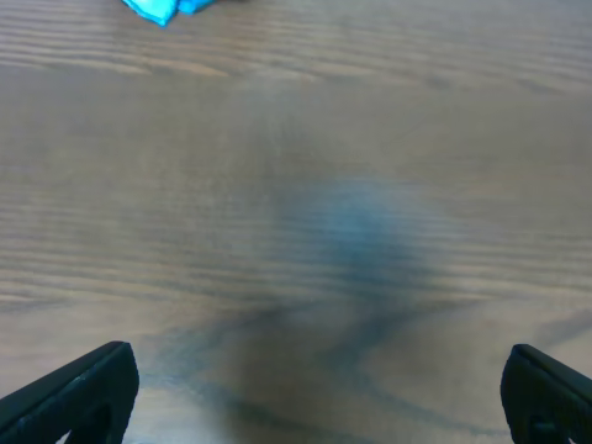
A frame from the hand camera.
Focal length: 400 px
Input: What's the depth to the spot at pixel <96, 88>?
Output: 12 in.
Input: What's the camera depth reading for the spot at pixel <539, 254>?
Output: 10 in.
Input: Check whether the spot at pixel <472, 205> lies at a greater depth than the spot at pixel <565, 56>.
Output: No.
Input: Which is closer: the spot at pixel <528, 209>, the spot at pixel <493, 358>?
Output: The spot at pixel <493, 358>.
